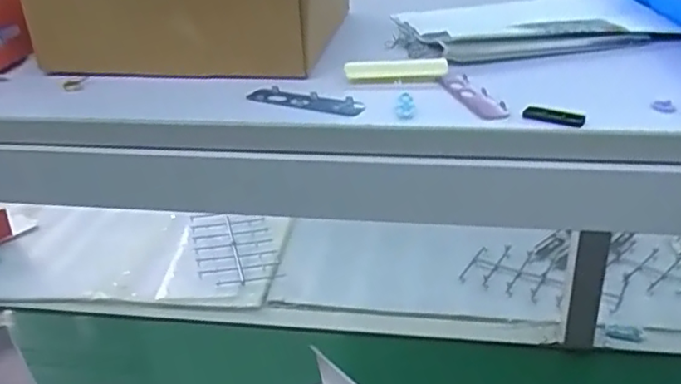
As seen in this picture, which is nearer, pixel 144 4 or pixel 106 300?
pixel 144 4

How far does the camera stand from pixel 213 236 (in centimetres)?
112.6

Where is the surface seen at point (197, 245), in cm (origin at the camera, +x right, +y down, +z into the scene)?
(-25.0, 9.3, 112.7)

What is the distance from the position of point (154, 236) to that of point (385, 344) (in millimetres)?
475

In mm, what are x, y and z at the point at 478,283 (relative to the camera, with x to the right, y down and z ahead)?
(225, 148, 1055)

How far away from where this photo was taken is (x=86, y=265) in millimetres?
1110

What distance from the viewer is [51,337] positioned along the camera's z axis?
1.000 meters

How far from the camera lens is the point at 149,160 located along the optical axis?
0.393 meters

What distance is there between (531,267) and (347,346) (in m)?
0.319

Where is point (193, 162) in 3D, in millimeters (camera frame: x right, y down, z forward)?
(-89, -18, 394)

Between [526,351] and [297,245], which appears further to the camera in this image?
[297,245]

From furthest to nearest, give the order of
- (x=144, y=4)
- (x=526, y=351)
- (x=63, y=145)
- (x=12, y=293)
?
(x=12, y=293) → (x=526, y=351) → (x=144, y=4) → (x=63, y=145)

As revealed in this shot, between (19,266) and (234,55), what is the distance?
2.483 ft

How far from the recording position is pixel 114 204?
0.450 m

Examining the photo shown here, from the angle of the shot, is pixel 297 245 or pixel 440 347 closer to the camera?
pixel 440 347

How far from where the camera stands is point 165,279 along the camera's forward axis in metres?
1.046

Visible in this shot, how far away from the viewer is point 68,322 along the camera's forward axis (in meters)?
1.004

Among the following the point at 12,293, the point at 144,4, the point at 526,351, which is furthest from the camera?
the point at 12,293

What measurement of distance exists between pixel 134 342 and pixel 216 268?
0.170 meters

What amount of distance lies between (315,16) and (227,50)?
3.03 inches

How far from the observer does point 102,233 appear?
1.187 meters

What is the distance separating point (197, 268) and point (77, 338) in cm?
20.8

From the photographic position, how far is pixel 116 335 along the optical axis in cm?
99.3
